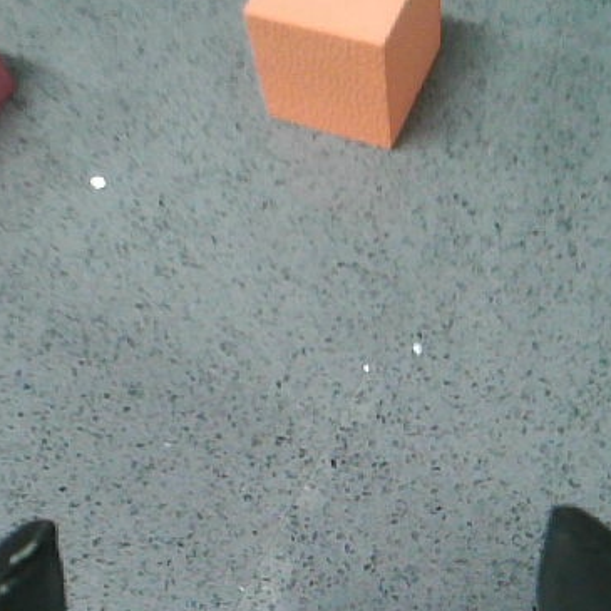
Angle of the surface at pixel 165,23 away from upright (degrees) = 90
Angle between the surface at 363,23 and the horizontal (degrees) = 3
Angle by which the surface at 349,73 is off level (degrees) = 90
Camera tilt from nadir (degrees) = 30
